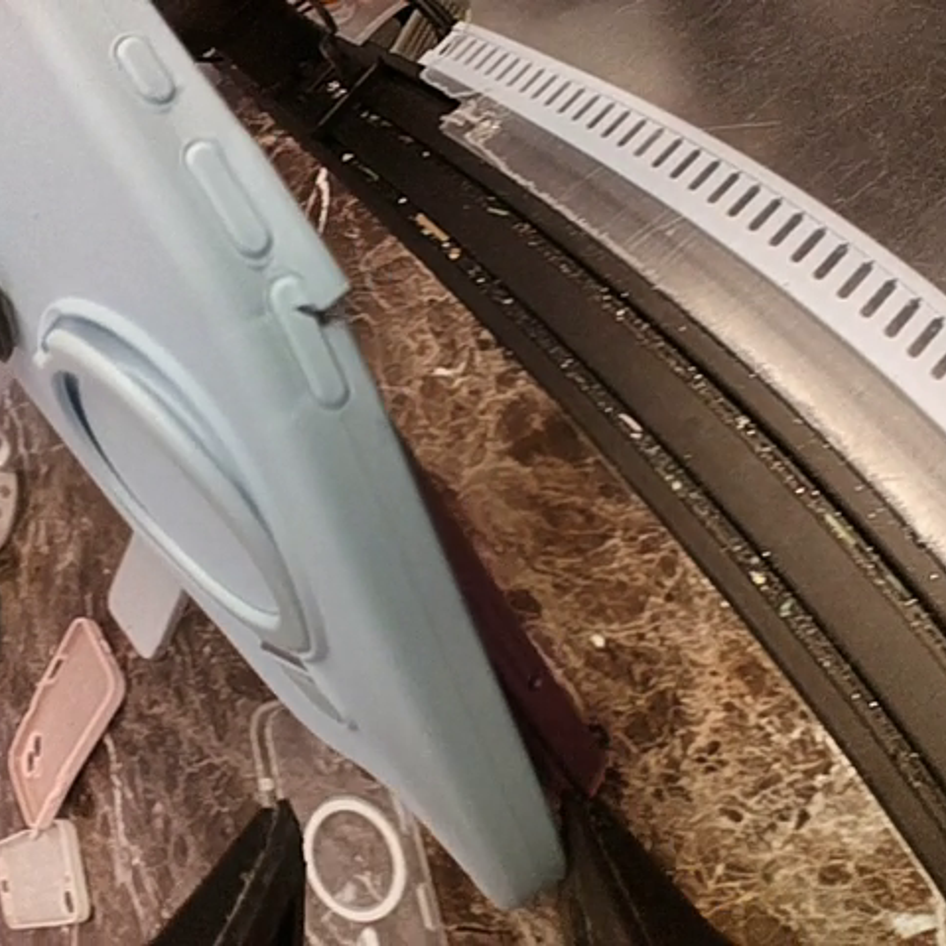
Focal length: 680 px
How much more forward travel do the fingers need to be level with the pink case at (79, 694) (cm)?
23.6
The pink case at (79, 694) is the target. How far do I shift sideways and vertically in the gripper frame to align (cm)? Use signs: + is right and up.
[-22.5, -20.4]
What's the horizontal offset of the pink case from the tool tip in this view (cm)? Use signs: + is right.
-22.5
